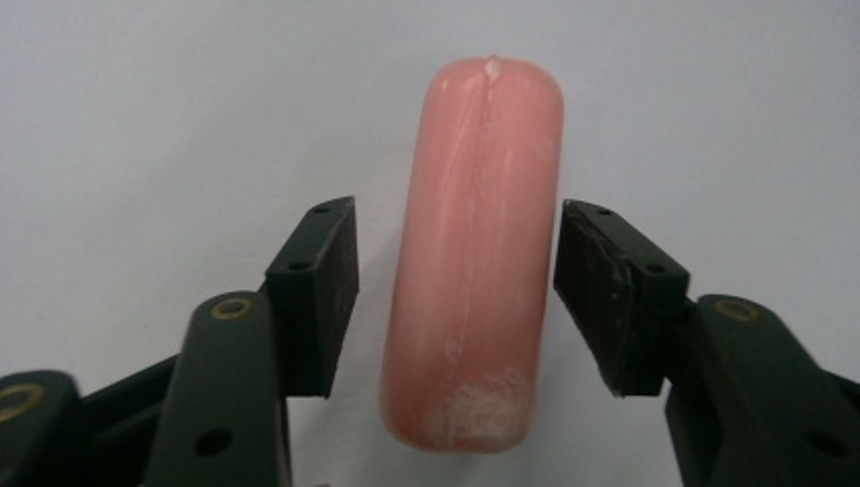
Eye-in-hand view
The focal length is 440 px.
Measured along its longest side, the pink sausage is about 7.6 centimetres.
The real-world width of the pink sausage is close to 2.8 centimetres.
